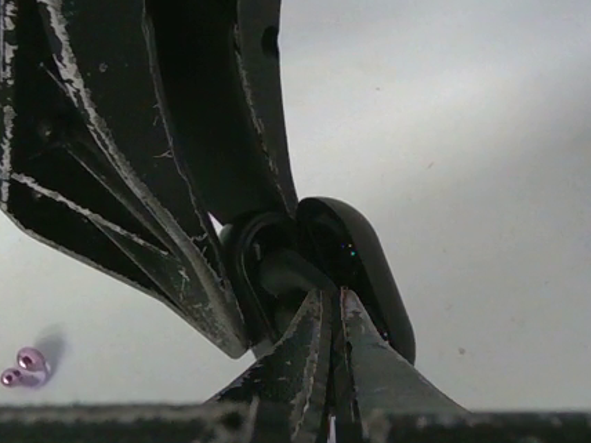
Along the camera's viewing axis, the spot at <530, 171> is 18.5 inches out.
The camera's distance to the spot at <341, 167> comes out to 18.2 inches.
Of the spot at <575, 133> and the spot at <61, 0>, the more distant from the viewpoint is the spot at <575, 133>.
